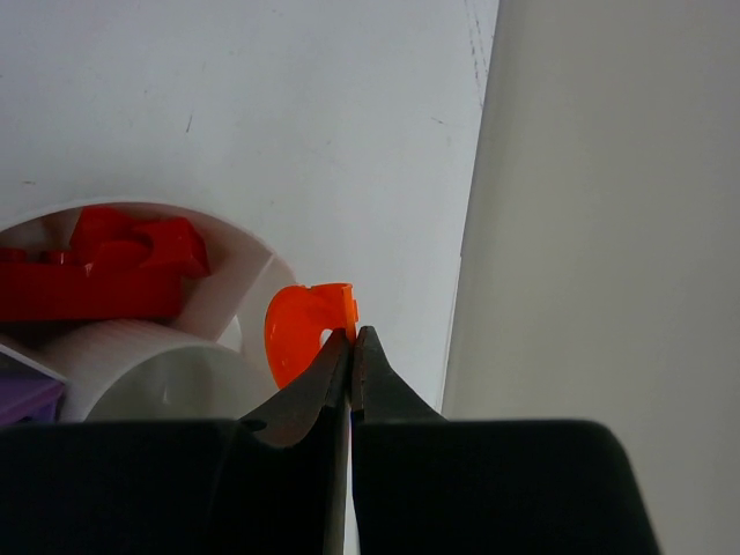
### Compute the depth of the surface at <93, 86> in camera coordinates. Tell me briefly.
Close to 21.0 cm.

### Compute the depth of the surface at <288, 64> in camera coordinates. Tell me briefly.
Close to 28.8 cm.

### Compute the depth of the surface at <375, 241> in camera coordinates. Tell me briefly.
Close to 35.2 cm.

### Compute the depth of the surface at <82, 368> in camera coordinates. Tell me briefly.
Close to 12.6 cm.

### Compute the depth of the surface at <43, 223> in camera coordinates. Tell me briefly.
Close to 13.0 cm.

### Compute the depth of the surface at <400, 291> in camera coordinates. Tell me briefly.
Close to 37.6 cm.

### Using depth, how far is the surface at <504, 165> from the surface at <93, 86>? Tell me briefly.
About 36.1 cm.

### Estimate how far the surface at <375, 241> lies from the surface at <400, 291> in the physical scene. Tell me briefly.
Around 5.1 cm, point to point.

